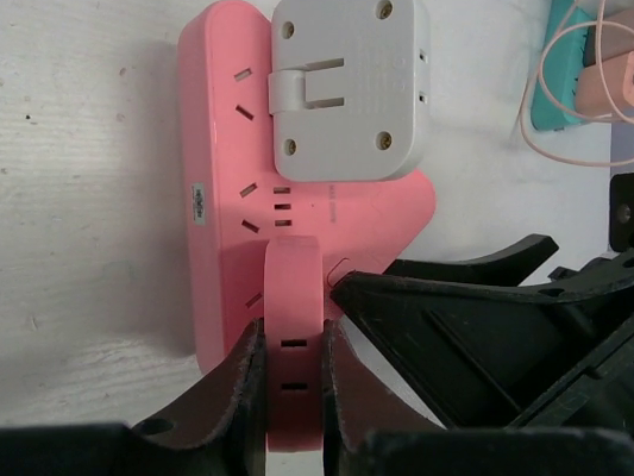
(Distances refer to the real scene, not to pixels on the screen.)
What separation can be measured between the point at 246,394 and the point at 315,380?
0.037 metres

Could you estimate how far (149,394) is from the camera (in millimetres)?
204

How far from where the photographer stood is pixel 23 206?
0.566 feet

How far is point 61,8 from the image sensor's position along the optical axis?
179 millimetres

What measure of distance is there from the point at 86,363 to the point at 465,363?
149mm

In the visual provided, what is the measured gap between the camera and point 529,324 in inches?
6.41

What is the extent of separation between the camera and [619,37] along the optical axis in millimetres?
372

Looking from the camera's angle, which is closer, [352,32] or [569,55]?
[352,32]

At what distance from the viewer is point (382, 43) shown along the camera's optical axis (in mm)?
144

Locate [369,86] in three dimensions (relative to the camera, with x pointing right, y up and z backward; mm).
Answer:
(17, 48, -148)

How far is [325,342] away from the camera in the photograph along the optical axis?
122 mm

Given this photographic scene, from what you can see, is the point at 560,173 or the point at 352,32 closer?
the point at 352,32

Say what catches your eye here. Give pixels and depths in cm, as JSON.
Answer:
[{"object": "plug", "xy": [293, 275], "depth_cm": 13.0}, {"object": "socket", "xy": [218, 142], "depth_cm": 16.2}]

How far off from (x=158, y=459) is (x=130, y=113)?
178 millimetres

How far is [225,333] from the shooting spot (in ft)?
0.546

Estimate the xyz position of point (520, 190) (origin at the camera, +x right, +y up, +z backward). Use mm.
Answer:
(179, 41, -404)

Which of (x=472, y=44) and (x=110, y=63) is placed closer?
(x=110, y=63)
